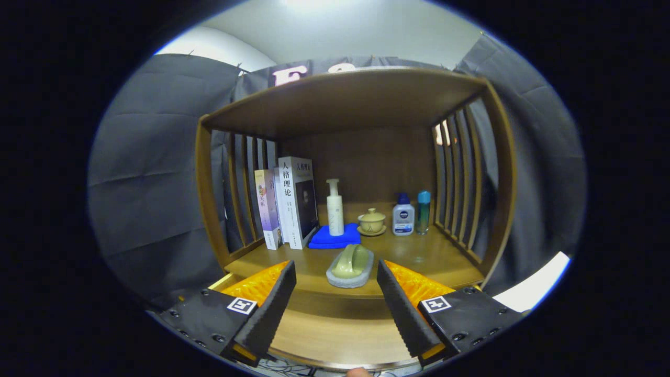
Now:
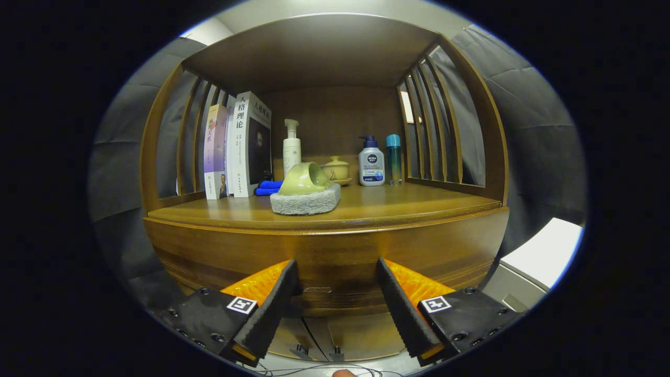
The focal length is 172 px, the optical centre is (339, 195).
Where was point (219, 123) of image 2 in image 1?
[268, 187]
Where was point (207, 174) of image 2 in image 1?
[266, 231]
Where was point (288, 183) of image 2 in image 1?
[337, 268]
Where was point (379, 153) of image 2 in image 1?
[410, 209]
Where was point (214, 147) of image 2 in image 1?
[269, 211]
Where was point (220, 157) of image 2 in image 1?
[274, 216]
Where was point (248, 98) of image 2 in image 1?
[290, 164]
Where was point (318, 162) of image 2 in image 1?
[358, 208]
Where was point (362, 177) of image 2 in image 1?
[394, 229]
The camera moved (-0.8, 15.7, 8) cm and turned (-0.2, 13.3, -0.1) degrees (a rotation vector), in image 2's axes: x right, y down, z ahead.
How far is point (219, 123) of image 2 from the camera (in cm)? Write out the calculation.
In image 1: (268, 187)
Lens distortion: too large to triangulate
Estimated depth: about 27.7 cm
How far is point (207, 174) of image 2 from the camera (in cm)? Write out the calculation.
In image 1: (266, 231)
Lens distortion: too large to triangulate
Estimated depth: about 27.9 cm
